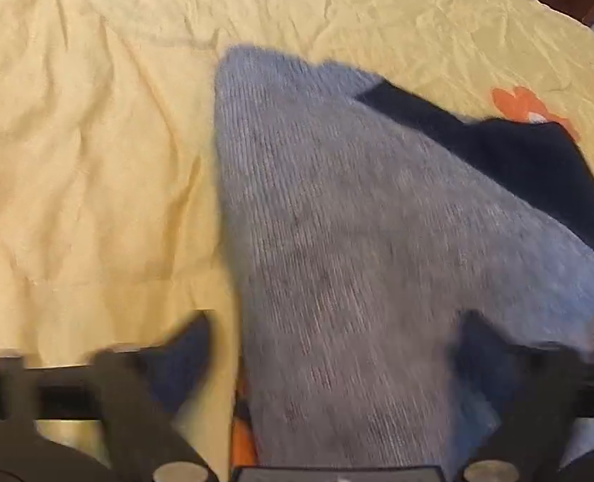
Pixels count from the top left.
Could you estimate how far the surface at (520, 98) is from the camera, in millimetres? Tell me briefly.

The scene depth at the surface at (520, 98) is 405 millimetres.

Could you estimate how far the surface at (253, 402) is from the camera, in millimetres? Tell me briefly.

The scene depth at the surface at (253, 402) is 152 millimetres.

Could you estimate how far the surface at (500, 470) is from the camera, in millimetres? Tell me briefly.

The scene depth at the surface at (500, 470) is 62 millimetres.

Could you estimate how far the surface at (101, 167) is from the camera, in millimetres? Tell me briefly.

The scene depth at the surface at (101, 167) is 196 millimetres.

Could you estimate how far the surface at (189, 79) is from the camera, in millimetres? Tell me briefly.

The scene depth at the surface at (189, 79) is 249 millimetres.

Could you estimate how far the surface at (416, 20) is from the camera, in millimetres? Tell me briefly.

The scene depth at the surface at (416, 20) is 414 millimetres.

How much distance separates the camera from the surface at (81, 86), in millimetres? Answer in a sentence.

Relative to the camera, the surface at (81, 86) sits at a depth of 215 millimetres.

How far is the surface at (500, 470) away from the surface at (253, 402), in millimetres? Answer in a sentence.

The straight-line distance between the surface at (500, 470) and the surface at (253, 402) is 99 millimetres.

